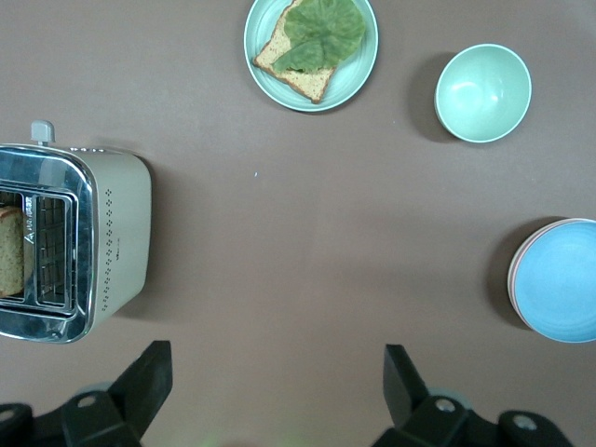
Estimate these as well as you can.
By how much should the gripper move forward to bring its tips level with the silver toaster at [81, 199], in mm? Approximately 273 mm.
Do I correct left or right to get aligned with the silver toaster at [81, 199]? Looks like left.
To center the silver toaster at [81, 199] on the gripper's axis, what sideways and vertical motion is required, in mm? Go 254 mm to the left and 72 mm up.
